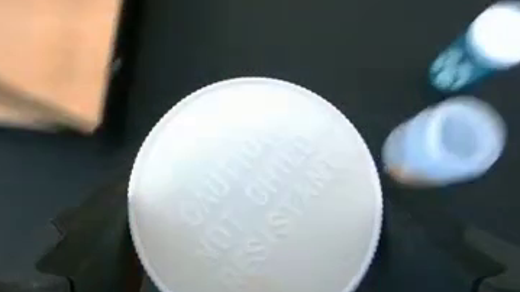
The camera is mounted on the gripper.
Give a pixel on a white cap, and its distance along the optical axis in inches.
[254, 216], 3.2 inches
